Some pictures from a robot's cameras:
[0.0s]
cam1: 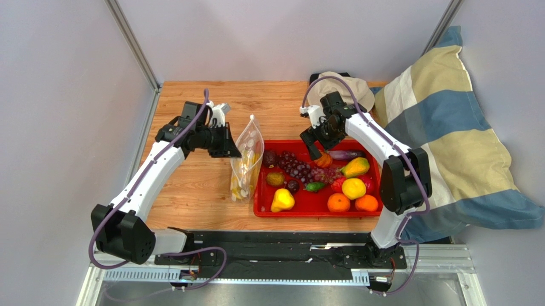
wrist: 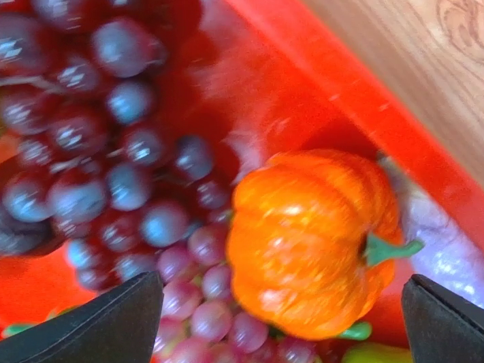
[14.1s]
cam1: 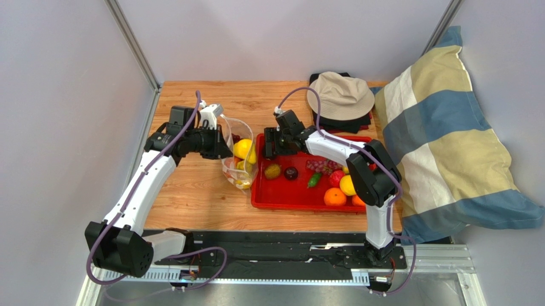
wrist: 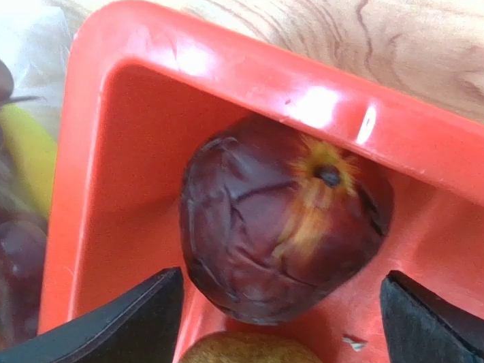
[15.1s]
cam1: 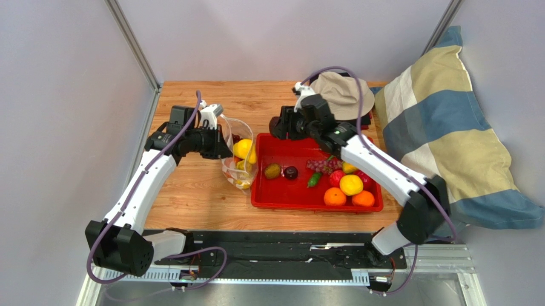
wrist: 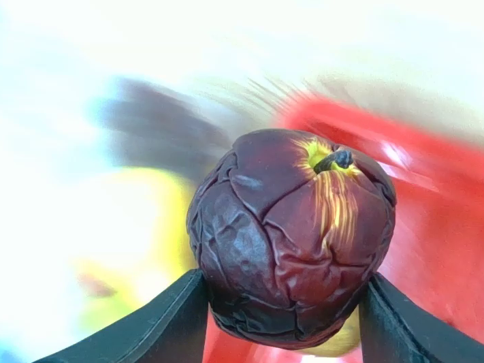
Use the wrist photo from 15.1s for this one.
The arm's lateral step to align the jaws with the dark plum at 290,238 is 0.3 cm to the right.
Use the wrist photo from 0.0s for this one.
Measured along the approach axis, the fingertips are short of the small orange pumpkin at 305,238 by 1.7 cm.
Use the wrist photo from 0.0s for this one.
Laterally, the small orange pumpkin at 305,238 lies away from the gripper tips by 1.0 cm to the right.
